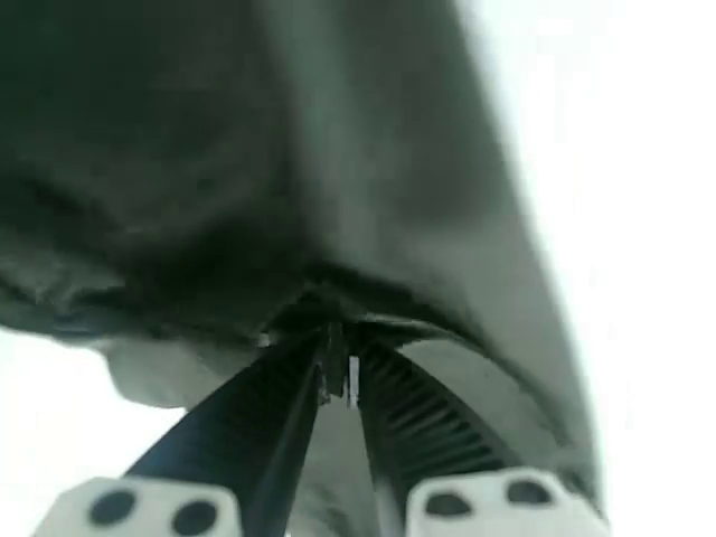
point (x=375, y=421) z-depth (millimetres) = 99
point (x=544, y=195) z-depth (millimetres) = 139
point (x=463, y=423) z-depth (millimetres) = 97
